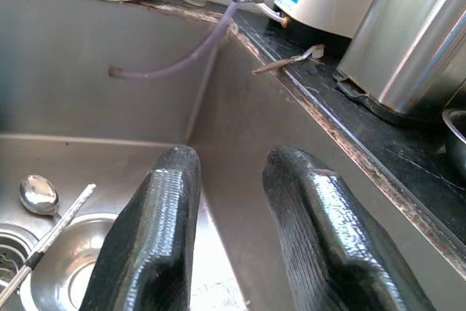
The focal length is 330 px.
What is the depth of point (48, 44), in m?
0.411
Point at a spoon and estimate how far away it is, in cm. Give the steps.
Pixel: (38, 194)
Opposite edges: (39, 175), (39, 215)
Span in pixels = 215 − 175 = 40 px
Actual span ≈ 5.1 cm
Distance from the camera = focal length × actual span ÷ span in pixels = 330 × 5.1 ÷ 40 = 42.1 cm
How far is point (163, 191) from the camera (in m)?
0.068
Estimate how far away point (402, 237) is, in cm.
20.2
